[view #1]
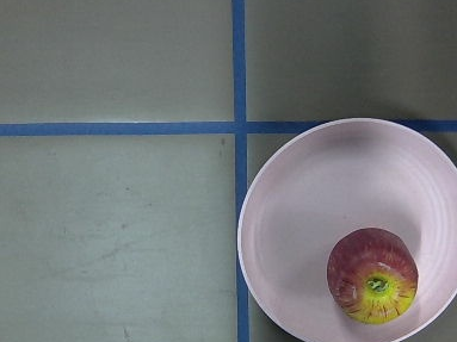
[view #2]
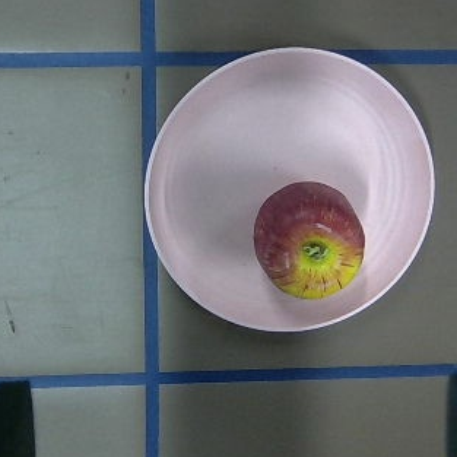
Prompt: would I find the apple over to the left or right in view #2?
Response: right

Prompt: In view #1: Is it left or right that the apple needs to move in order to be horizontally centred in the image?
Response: left

